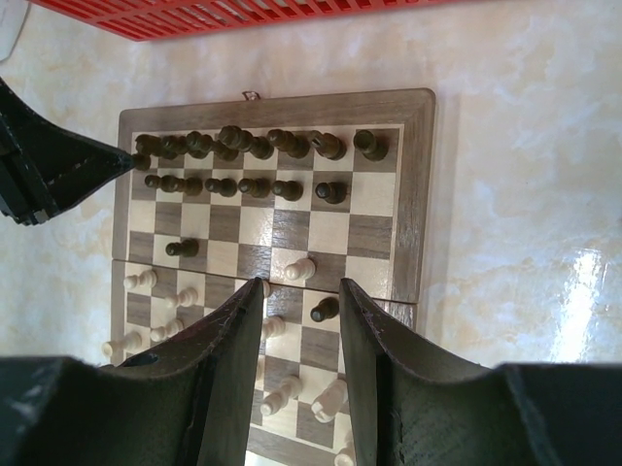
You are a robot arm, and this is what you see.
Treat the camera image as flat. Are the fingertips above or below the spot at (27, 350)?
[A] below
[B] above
[B]
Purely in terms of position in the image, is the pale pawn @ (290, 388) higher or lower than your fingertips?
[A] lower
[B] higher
[A]
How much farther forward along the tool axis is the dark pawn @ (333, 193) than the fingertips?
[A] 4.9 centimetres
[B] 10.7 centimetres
[B]
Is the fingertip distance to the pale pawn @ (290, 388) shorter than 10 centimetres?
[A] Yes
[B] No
[B]
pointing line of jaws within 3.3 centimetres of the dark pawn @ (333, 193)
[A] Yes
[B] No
[B]
